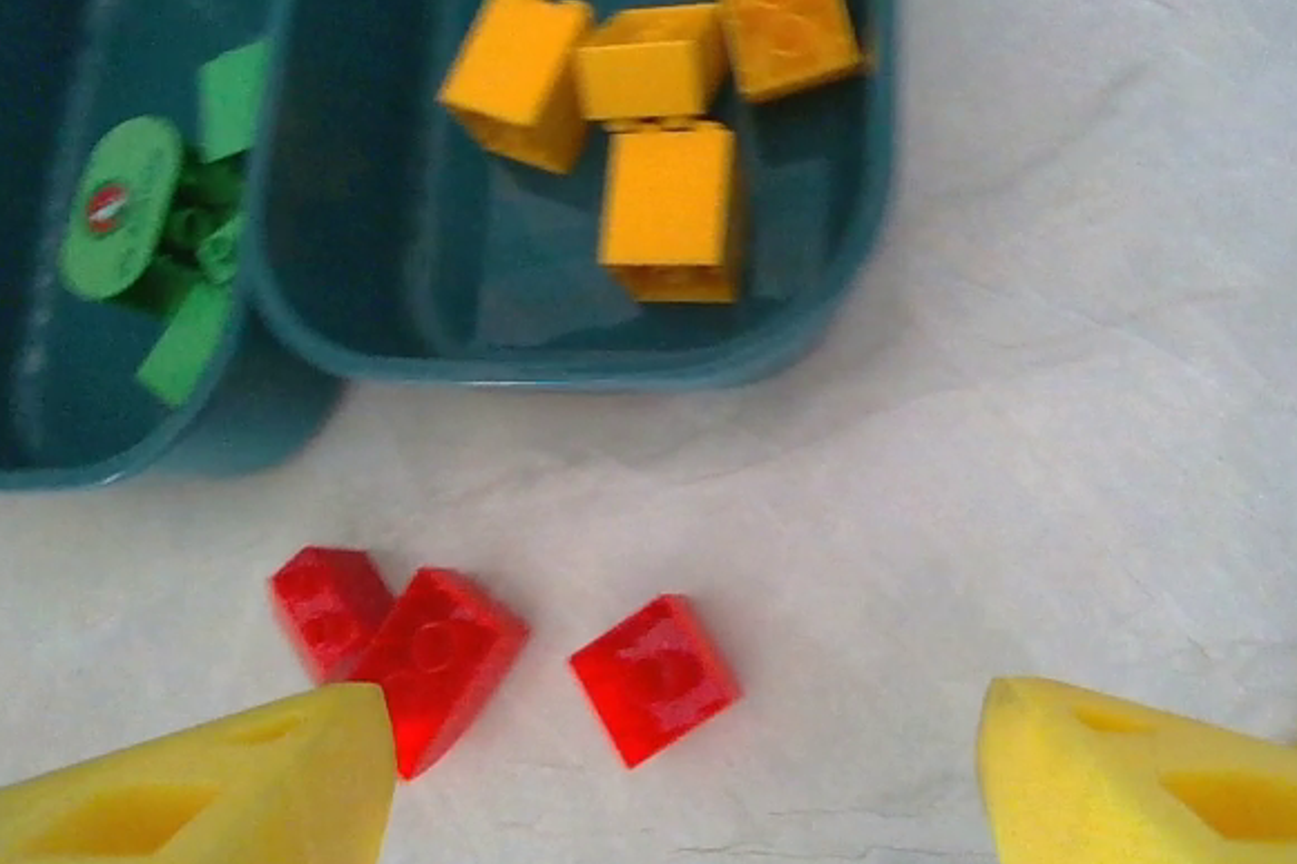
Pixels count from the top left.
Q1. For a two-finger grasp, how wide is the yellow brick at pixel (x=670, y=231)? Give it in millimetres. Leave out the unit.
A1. 36

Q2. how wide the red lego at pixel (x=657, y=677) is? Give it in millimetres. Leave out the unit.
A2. 34

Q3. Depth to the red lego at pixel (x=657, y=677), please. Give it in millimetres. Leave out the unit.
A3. 219

